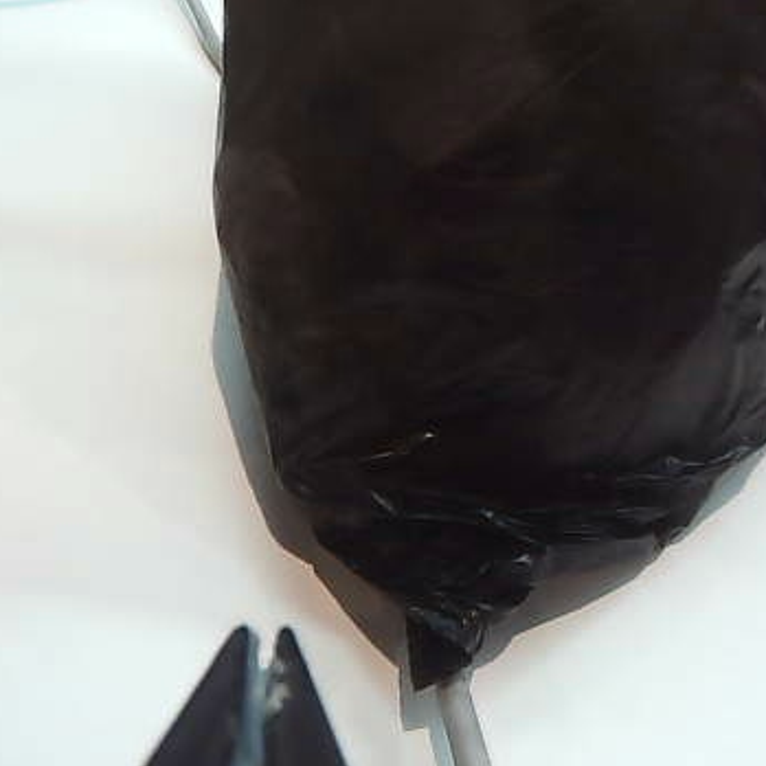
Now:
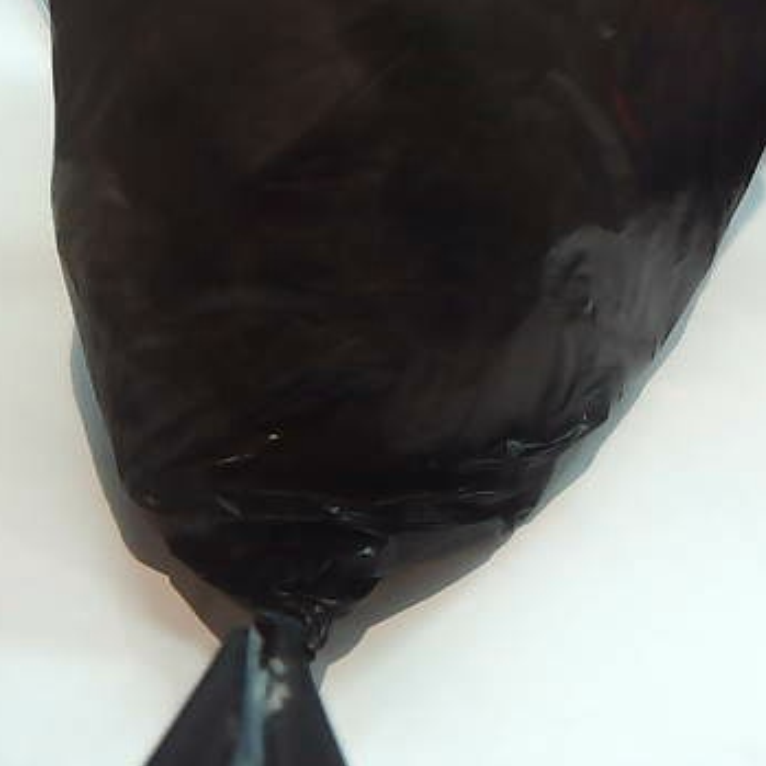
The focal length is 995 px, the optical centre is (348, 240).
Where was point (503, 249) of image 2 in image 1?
[680, 259]
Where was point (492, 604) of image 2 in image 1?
[643, 623]
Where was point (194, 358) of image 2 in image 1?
[355, 351]
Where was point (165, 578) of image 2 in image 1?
[309, 567]
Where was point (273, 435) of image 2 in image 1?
[429, 434]
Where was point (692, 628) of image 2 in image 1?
out of view
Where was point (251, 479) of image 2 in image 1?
[406, 476]
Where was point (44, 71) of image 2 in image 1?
[182, 57]
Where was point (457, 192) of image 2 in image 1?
[637, 198]
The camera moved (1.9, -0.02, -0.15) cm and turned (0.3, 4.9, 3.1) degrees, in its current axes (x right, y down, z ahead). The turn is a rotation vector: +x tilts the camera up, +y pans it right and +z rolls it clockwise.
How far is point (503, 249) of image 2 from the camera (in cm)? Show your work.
Match in image 1: (680, 259)
Lens distortion: small
Without the rotation = (680, 259) rotated by (-0.3, -4.9, -3.1) degrees = (589, 248)
Shift in x = 589 - 503 = 86 px
Pixels from centre = 589 - 348 = 241 px
Depth = (focal length * move right - pixels from centre * move ahead) / shift = (995 * 1.9 - 241 * (-0.15)) / 86 = (1890.5 - (-36.15)) / 86 = 1926.65 / 86 = 22.4 cm
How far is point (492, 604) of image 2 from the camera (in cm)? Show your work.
Match in image 1: (643, 623)
Lens distortion: small
Without the rotation = (643, 623) rotated by (-0.3, -4.9, -3.1) degrees = (573, 607)
Shift in x = 573 - 492 = 81 px
Pixels from centre = 573 - 348 = 225 px
Depth = (focal length * move right - pixels from centre * move ahead) / shift = (995 * 1.9 - 225 * (-0.15)) / 81 = (1890.5 - (-33.75)) / 81 = 1924.25 / 81 = 23.8 cm
